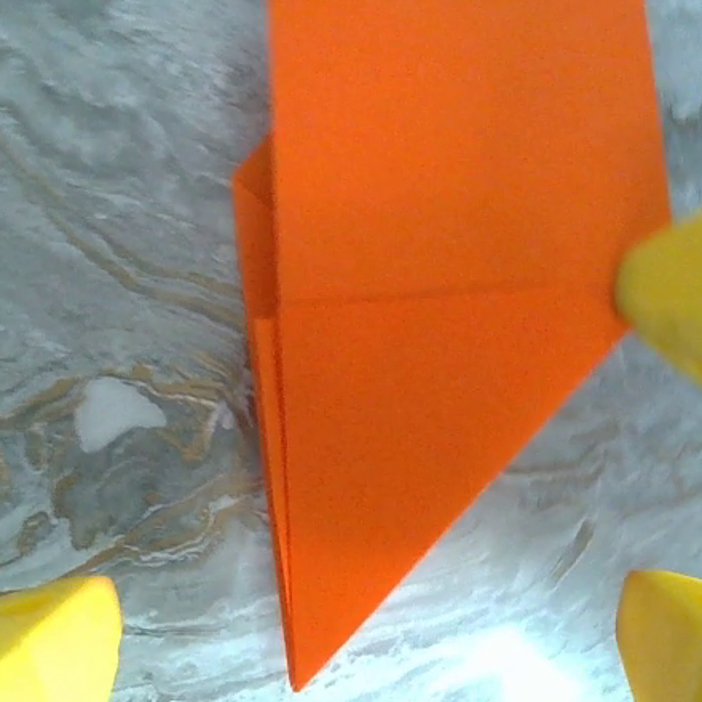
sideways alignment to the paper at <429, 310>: Right 15 millimeters
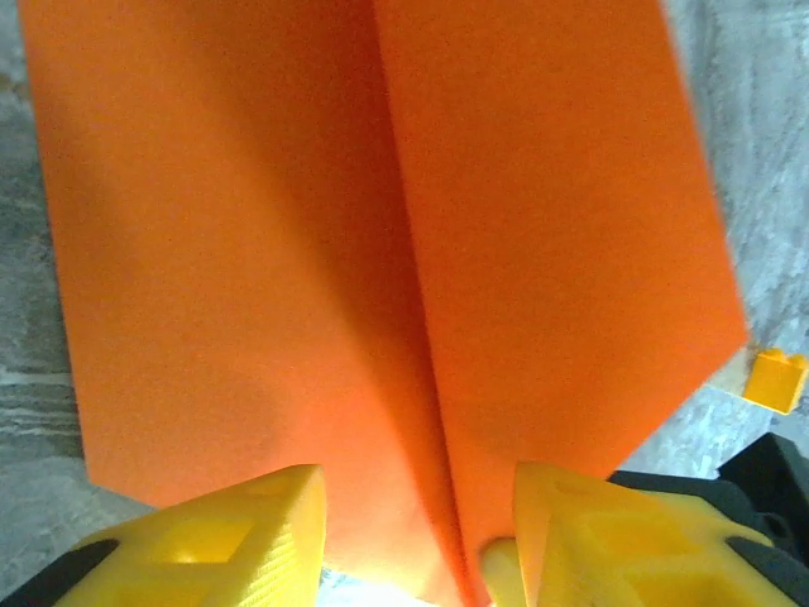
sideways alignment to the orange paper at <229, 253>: Left 31 millimeters
